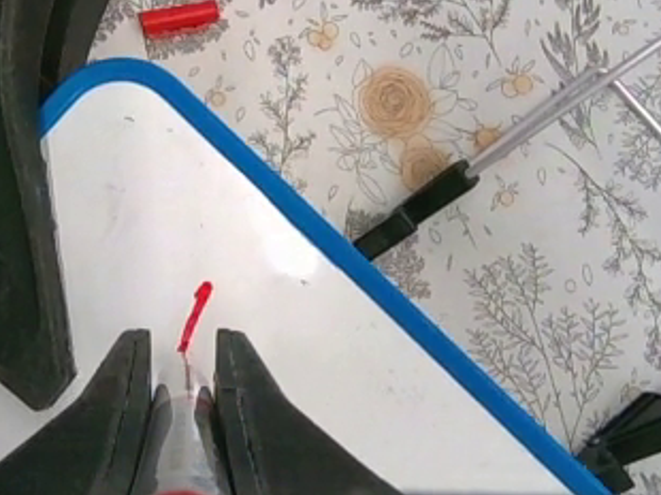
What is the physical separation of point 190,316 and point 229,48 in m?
0.276

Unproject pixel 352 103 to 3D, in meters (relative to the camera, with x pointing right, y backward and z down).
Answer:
(0.011, -0.449, -0.076)

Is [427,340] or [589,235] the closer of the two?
[427,340]

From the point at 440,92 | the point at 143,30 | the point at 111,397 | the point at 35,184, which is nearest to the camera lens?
the point at 111,397

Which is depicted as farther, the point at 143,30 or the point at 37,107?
the point at 143,30

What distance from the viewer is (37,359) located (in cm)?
18.6

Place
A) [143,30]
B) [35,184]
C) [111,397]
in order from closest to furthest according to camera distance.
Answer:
[111,397]
[35,184]
[143,30]

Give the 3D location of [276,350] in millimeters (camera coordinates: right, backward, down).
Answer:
(-13, -194, 24)

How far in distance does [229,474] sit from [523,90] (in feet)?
1.343

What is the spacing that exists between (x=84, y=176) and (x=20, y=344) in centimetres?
4.2

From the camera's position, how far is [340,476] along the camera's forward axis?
0.087 metres

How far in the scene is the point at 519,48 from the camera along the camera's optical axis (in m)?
0.473

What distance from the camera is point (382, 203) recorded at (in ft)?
1.453

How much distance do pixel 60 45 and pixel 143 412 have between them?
0.404ft

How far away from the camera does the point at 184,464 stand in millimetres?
86

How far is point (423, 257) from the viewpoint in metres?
0.442

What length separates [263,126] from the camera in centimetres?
43.7

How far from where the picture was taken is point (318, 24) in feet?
1.485

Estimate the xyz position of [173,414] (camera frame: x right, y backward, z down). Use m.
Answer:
(-0.021, -0.111, 0.023)

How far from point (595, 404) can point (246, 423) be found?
1.235 feet

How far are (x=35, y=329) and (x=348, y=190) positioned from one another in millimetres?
269

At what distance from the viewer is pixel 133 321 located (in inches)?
7.66

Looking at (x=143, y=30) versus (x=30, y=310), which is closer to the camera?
(x=30, y=310)
